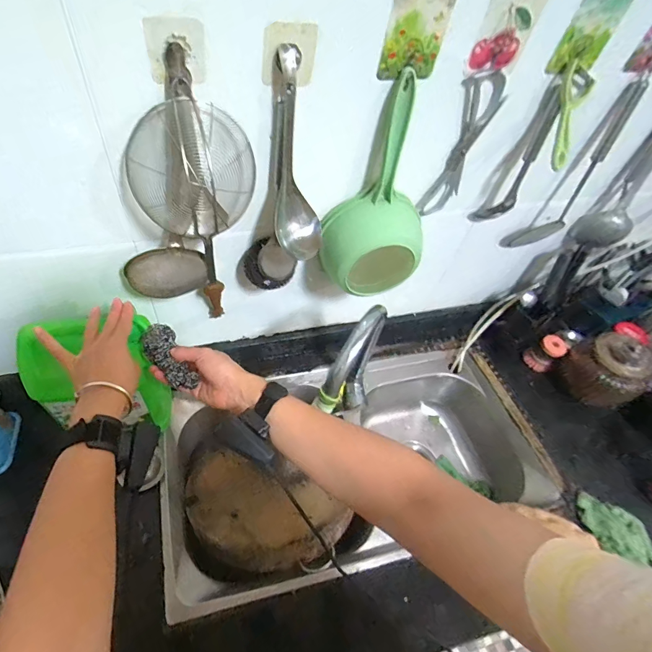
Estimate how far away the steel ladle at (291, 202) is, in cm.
47.2
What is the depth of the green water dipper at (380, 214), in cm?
54.3
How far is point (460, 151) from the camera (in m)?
0.55
